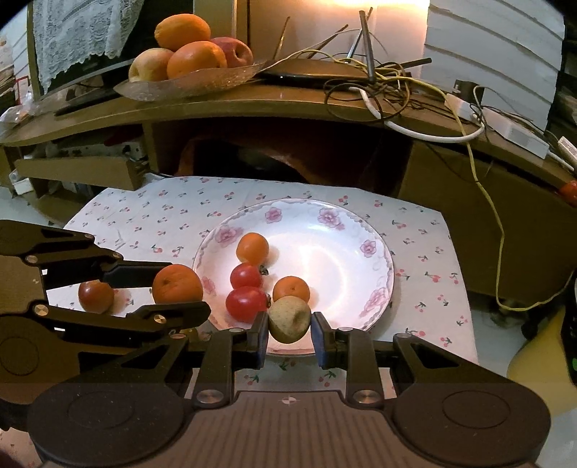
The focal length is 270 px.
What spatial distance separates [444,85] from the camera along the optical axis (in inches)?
17.51

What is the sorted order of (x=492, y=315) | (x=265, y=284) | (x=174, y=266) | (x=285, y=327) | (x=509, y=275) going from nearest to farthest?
(x=285, y=327) < (x=174, y=266) < (x=265, y=284) < (x=509, y=275) < (x=492, y=315)

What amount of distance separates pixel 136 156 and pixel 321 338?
450 millimetres

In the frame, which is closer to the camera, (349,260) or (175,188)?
(349,260)

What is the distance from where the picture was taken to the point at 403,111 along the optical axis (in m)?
0.289

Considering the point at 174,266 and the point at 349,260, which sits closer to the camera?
the point at 174,266

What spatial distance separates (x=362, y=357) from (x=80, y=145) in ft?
2.094

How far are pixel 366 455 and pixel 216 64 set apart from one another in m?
0.379

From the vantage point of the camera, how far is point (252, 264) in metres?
0.246

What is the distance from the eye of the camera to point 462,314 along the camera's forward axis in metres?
0.221

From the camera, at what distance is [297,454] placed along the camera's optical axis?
0.121ft

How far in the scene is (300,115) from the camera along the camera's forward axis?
0.294m

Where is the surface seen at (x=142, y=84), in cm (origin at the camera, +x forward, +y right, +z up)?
(24.3, -18.3, 21.0)

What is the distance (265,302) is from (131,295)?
14.9 centimetres

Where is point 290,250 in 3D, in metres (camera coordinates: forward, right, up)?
(0.273, 0.000, 0.003)

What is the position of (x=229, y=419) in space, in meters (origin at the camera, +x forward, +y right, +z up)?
(0.045, -0.012, -0.033)

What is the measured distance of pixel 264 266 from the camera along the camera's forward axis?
0.261 meters

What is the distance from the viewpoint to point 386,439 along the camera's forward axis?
3.9 centimetres

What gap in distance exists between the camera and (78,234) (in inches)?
5.13

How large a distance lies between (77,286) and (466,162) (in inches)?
19.96

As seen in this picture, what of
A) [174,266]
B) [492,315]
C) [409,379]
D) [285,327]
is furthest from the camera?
[492,315]

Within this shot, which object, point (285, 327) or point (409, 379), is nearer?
point (409, 379)

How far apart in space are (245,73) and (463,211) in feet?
1.173
